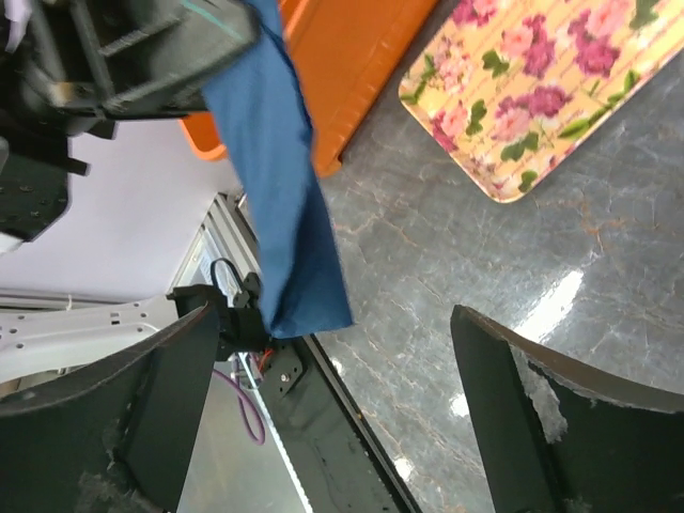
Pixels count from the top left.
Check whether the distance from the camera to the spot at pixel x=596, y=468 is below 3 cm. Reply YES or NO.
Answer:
NO.
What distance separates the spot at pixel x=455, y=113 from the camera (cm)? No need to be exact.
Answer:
About 44 cm from the camera.
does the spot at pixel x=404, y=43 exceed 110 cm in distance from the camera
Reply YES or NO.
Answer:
NO.
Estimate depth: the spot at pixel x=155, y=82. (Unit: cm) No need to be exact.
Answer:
18 cm.
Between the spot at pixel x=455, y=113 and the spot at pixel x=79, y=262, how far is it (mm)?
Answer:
~691 mm
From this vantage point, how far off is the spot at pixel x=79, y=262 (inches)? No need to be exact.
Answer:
Estimated at 30 in.
